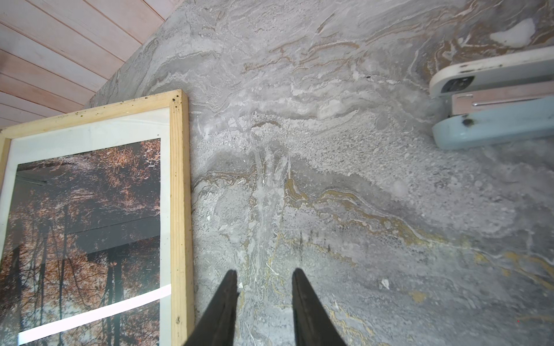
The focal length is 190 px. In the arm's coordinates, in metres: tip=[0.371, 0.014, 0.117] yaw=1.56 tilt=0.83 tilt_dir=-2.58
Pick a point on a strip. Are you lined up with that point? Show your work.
Strip: at (72, 322)
Spot straight below the gripper: (318, 246)
Offset right in the picture ≈ -0.336 m
Offset up in the picture ≈ -0.112 m
Picture right, in the arm's axes = (cos(yaw), sin(yaw)) = (cos(1.56), sin(1.56)) = (0.011, 1.000)
Picture up, in the arm's axes = (-sin(yaw), cos(yaw)) = (-1.000, 0.011)
Move = offset right · picture right + offset up · picture up = -0.336 · (0.011, 1.000) + (-0.112) · (-1.000, 0.011) = (0.108, -0.337) m
Goal = tip + move = (0.371, 0.014) + (0.108, -0.337) = (0.479, -0.323) m
Length of the move = √(0.108² + (-0.337)²) = 0.354 m
Lined up (within 0.02 m)? 0.354 ≥ 0.02, so no
